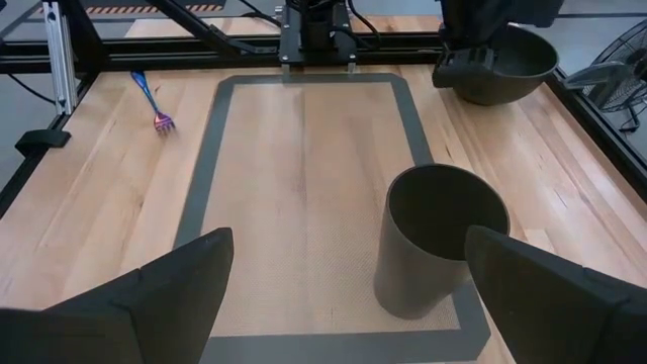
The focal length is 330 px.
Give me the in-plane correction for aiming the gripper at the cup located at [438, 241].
8.7 cm to the right and 8.5 cm down
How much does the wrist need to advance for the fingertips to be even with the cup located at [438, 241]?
14.4 cm
